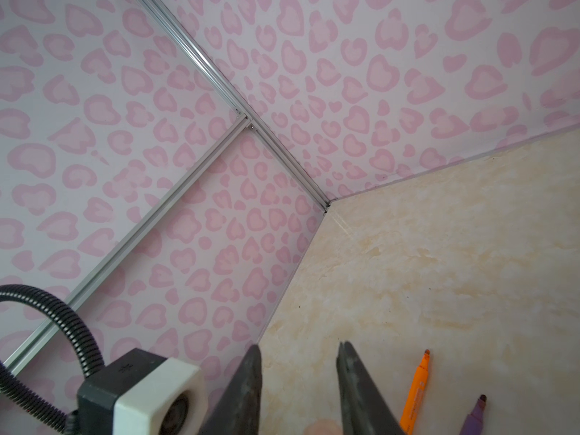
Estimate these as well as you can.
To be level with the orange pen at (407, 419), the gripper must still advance 103 millimeters.
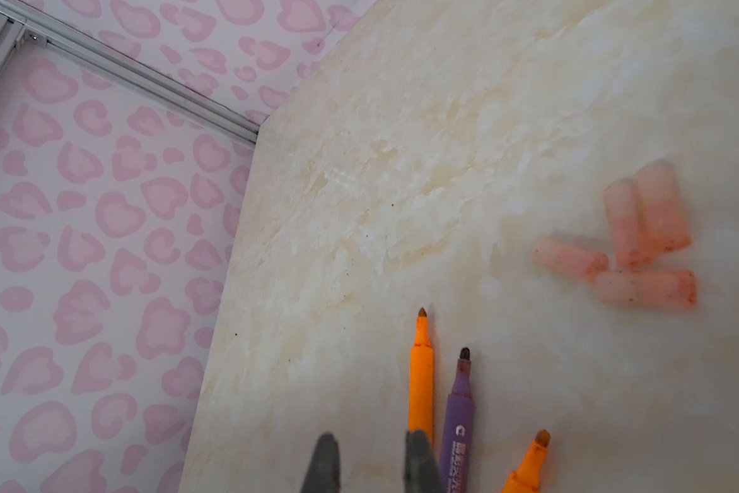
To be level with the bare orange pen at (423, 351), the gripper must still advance 150 millimeters.
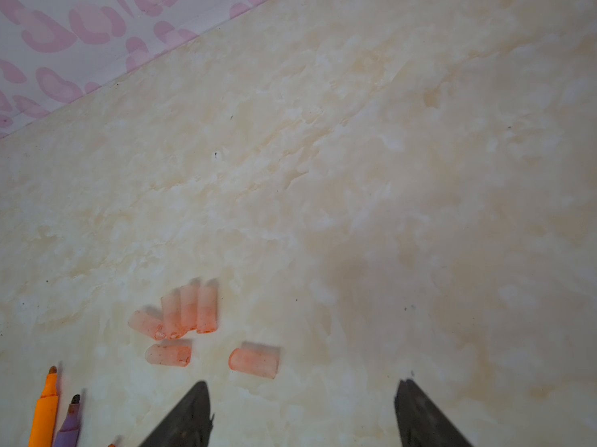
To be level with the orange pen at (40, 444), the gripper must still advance 80 millimeters.
